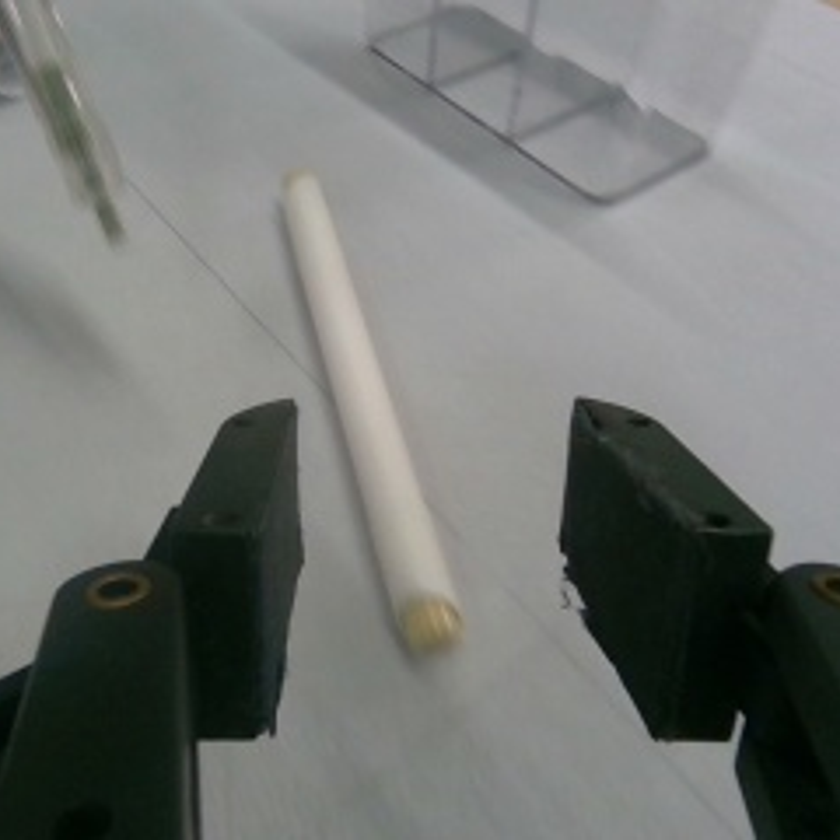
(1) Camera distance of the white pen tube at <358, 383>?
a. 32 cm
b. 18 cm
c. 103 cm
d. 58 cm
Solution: b
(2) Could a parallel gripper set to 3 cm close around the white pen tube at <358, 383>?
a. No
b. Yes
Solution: b
